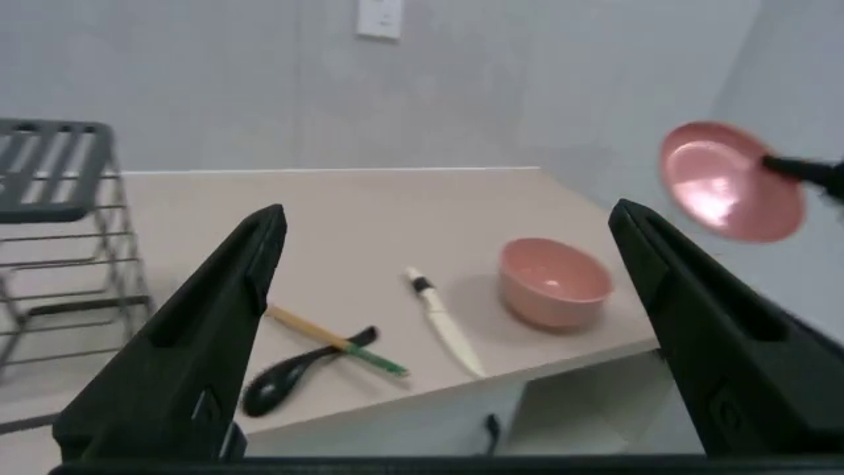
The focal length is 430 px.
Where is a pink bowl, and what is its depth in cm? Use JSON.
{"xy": [554, 279], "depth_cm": 61.9}
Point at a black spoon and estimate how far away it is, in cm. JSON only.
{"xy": [293, 378], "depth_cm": 40.3}
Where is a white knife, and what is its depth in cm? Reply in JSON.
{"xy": [442, 321], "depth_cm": 52.5}
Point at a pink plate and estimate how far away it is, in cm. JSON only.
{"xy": [729, 181], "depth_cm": 51.4}
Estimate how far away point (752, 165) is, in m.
0.512
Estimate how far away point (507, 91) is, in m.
0.974
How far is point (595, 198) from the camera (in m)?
1.270
